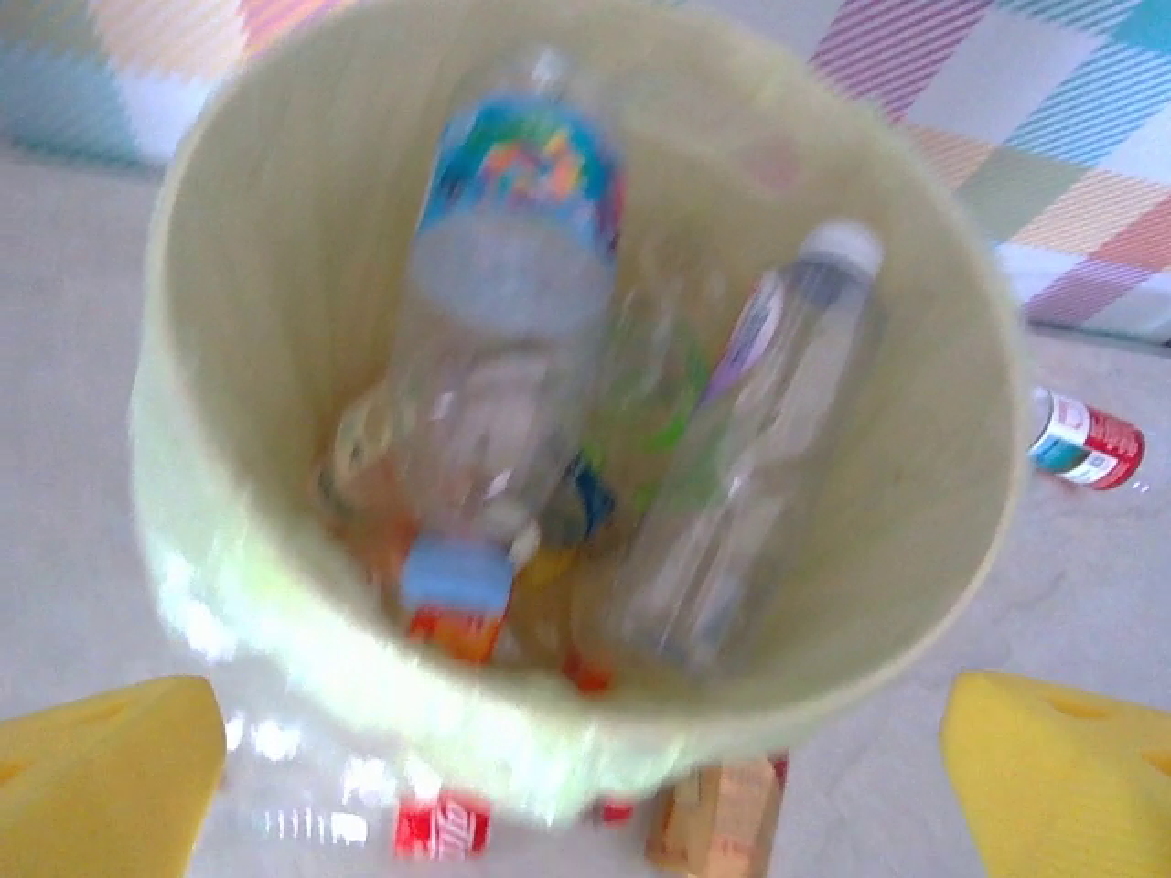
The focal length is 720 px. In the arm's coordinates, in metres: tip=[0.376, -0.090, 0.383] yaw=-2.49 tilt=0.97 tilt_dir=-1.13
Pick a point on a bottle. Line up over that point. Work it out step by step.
Bottle: pixel (718, 538)
Going straight down, the gripper lands at: (475, 759)
Offset right in the image ≈ 0.084 m
Offset up in the image ≈ 0.073 m
Image right, in the arm's axes = (cos(yaw), sin(yaw)) = (cos(-2.49), sin(-2.49)) = (-0.795, -0.606)
Image up, in the arm's axes = (-sin(yaw), cos(yaw)) = (0.606, -0.795)
Move = offset right × image right + offset up × image up = 0.084 × (-0.795, -0.606) + 0.073 × (0.606, -0.795) = (-0.023, -0.109) m
Goal = tip + move = (0.376, -0.090) + (-0.023, -0.109) = (0.353, -0.199) m
Distance to move = √((-0.023)² + (-0.109)²) = 0.111 m
Lined up already (within 0.02 m)? 0.111 ≥ 0.02, so no
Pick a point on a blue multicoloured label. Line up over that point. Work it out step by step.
Blue multicoloured label: pixel (515, 150)
Going straight down, the gripper lands at: (475, 759)
Offset right in the image ≈ 0.000 m
Offset up in the image ≈ 0.178 m
Image right, in the arm's axes = (cos(yaw), sin(yaw)) = (cos(-2.49), sin(-2.49)) = (-0.795, -0.606)
Image up, in the arm's axes = (-sin(yaw), cos(yaw)) = (0.606, -0.795)
Move = offset right × image right + offset up × image up = 0.000 × (-0.795, -0.606) + 0.178 × (0.606, -0.795) = (0.108, -0.142) m
Goal = tip + move = (0.376, -0.090) + (0.108, -0.142) = (0.484, -0.232) m
Distance to move = √(0.108² + (-0.142)²) = 0.178 m
Lined up already (within 0.02 m)? 0.178 ≥ 0.02, so no
